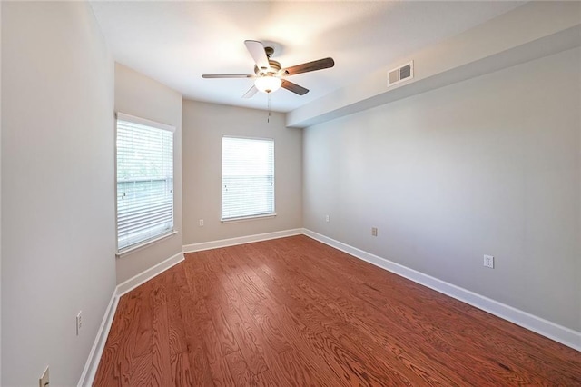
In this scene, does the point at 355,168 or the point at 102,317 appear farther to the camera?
the point at 355,168

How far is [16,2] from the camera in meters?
0.89

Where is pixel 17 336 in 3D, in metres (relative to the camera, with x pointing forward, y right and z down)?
(0.87, -1.00, 0.52)

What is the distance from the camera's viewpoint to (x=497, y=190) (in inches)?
89.8

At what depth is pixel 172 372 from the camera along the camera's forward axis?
5.30 ft

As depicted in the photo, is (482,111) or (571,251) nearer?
(571,251)

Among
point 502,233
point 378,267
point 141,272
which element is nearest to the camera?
point 502,233

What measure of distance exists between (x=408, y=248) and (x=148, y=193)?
340 cm

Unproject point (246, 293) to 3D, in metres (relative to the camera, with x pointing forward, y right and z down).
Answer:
(2.66, -0.49, 1.13)

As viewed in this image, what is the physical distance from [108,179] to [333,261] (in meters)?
3.02

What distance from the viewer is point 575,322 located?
1.86 metres

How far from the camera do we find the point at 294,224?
17.1ft

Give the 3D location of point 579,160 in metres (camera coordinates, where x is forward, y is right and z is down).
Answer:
(1.83, 2.23, -0.26)

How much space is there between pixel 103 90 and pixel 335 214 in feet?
11.8

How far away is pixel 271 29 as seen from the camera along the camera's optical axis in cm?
204

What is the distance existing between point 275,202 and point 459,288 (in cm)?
330

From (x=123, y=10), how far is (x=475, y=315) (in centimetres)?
399

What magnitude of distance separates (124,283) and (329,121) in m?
3.88

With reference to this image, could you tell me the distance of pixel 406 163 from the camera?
3105mm

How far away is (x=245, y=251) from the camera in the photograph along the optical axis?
4121 mm

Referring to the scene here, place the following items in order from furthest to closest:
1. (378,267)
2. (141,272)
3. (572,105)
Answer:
(378,267) > (141,272) > (572,105)

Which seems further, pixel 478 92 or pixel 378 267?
pixel 378 267

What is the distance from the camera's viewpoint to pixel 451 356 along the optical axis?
5.77 feet
